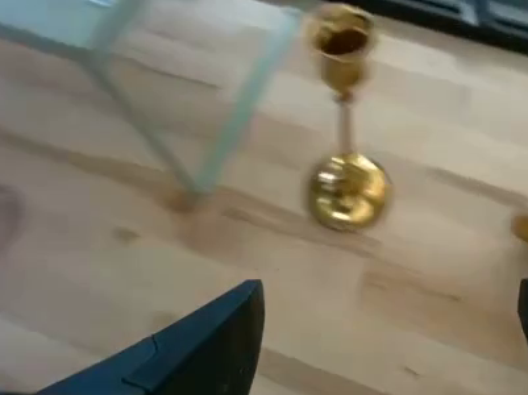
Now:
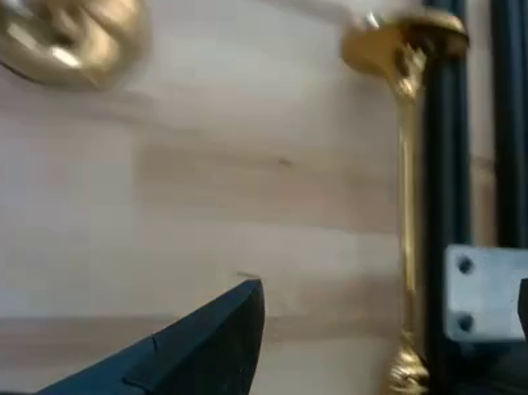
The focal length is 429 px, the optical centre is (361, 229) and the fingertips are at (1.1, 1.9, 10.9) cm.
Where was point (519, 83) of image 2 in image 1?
out of view
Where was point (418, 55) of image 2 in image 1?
out of view
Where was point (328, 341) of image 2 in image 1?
out of view
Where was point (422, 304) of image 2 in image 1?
out of view
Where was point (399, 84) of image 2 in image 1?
out of view
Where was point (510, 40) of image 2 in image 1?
out of view
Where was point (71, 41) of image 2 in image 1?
[347, 209]
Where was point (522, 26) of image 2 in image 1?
out of view
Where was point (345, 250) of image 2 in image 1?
[489, 375]
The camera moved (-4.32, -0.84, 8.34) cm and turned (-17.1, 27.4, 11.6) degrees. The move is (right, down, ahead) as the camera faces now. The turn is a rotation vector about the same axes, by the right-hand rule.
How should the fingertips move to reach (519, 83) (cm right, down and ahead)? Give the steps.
Same point in image 1: out of view, so can't triangulate
Depth: about 26.9 cm
Right of the camera = (x - centre x) * depth / focal length = (519 - 361) * 26.9 / 429 = 9.9 cm
Down from the camera = (y - centre y) * depth / focal length = (83 - 229) * 26.9 / 429 = -9.2 cm
From the fingertips = (right, down, depth) - fingertips = (9.9, -9.2, 26.9) - (1.1, 1.9, 10.9) = (8.8, -11.1, 16.0) cm
Between the fingers? no
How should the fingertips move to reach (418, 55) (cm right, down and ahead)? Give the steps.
Same point in image 1: out of view, so can't triangulate
Depth: about 21.0 cm
Right of the camera = (x - centre x) * depth / focal length = (418 - 361) * 21.0 / 429 = 2.8 cm
Down from the camera = (y - centre y) * depth / focal length = (55 - 229) * 21.0 / 429 = -8.5 cm
From the fingertips = (right, down, depth) - fingertips = (2.8, -8.5, 21.0) - (1.1, 1.9, 10.9) = (1.7, -10.4, 10.1) cm
Between the fingers? no
